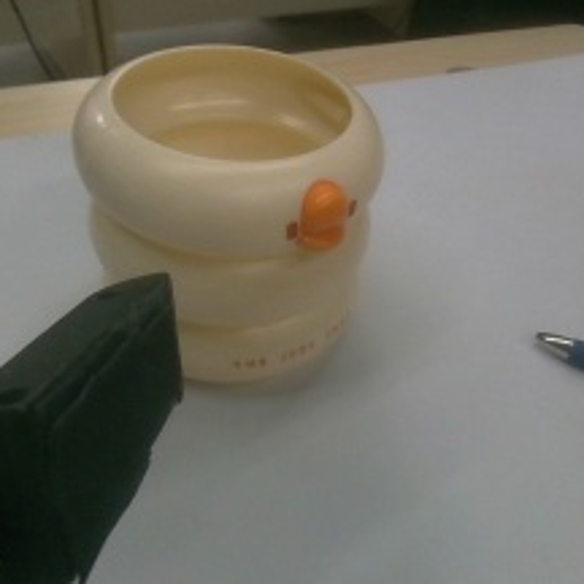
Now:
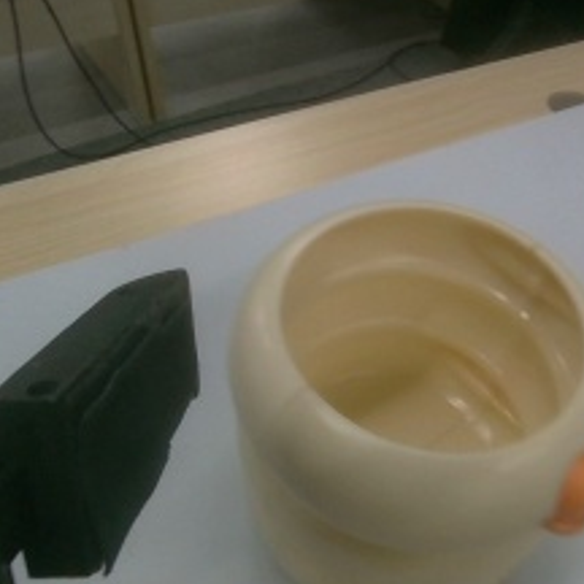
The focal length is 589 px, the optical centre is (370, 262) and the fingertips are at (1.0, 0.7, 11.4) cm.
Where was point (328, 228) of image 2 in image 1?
[157, 56]
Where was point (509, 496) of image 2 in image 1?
[261, 200]
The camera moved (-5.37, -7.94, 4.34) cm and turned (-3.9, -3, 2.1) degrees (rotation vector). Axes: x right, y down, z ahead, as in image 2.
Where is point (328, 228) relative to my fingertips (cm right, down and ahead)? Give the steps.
In image 1: (157, 56)
Lens distortion: small
Without the rotation = (157, 56) rotated by (3.9, 3, -2.1) degrees = (178, 22)
Parallax in y = 22 - 228 = -206 px
Pixels from centre = 22 - 262 = -240 px
Depth = (focal length * move down - pixels from centre * move ahead) / parallax = (589 * (-7.94) - (-240) * 4.34) / (-206) = (-4676.66 - (-1041.6)) / (-206) = -3635.06 / (-206) = 17.6 cm
Right of the camera = (x - centre x) * depth / focal length = (328 - 370) * 17.6 / 589 = -1.3 cm
Down from the camera = (y - centre y) * depth / focal length = (228 - 262) * 17.6 / 589 = -1.0 cm
From the fingertips = (right, down, depth) - fingertips = (-1.3, -1.0, 17.6) - (1.0, 0.7, 11.4) = (-2.3, -1.7, 6.2) cm
Would the fingertips close on that exact spot? no
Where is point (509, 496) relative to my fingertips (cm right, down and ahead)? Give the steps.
In image 1: (261, 200)
Lens distortion: small
Without the rotation = (261, 200) rotated by (3.9, 3, -2.1) degrees = (289, 163)
Parallax in y = 163 - 496 = -333 px
Pixels from centre = 163 - 262 = -99 px
Depth = (focal length * move down - pixels from centre * move ahead) / parallax = (589 * (-7.94) - (-99) * 4.34) / (-333) = (-4676.66 - (-429.66)) / (-333) = -4247 / (-333) = 12.8 cm
Right of the camera = (x - centre x) * depth / focal length = (509 - 370) * 12.8 / 589 = 3.0 cm
Down from the camera = (y - centre y) * depth / focal length = (496 - 262) * 12.8 / 589 = 5.1 cm
From the fingertips = (right, down, depth) - fingertips = (3.0, 5.1, 12.8) - (1.0, 0.7, 11.4) = (2.0, 4.4, 1.4) cm
Would the fingertips close on that exact spot? no
